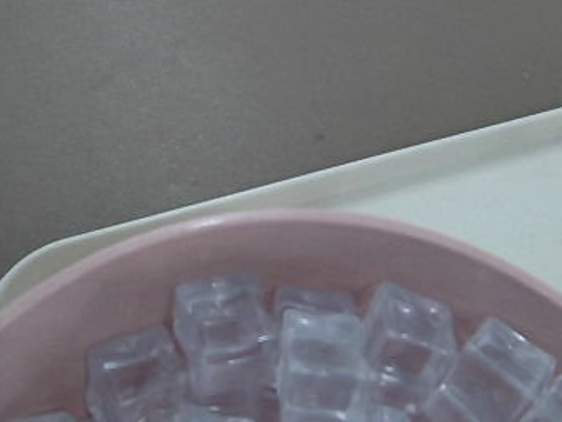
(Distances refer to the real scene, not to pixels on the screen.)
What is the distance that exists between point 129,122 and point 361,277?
140mm

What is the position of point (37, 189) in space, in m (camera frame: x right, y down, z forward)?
(-0.091, -0.008, 0.284)

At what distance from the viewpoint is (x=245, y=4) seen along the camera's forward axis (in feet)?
1.092

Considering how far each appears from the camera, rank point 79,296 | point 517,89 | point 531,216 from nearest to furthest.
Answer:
point 79,296 → point 531,216 → point 517,89

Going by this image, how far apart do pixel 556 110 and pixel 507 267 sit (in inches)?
6.10

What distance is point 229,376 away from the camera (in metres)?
0.194

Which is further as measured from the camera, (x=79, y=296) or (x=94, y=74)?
(x=94, y=74)

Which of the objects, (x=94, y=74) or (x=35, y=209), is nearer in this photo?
(x=35, y=209)

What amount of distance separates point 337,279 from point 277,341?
2.2cm

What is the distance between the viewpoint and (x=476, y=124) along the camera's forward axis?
32.3 cm

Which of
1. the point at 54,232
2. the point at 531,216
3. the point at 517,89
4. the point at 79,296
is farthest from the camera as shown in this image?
the point at 517,89

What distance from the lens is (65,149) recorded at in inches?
11.52

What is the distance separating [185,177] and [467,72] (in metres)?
0.132

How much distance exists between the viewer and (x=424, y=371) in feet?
0.636

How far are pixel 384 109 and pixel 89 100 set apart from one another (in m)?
0.120

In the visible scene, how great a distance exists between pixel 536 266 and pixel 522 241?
0.011 metres

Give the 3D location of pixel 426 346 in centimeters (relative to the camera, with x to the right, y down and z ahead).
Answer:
(3.6, 3.4, 19.4)

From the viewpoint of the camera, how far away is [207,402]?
19.5cm

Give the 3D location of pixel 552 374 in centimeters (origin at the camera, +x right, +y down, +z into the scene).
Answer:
(6.6, 3.9, 19.0)

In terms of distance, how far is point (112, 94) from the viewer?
12.02 inches

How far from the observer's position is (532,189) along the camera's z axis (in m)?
0.310

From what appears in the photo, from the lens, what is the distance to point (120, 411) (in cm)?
19.6
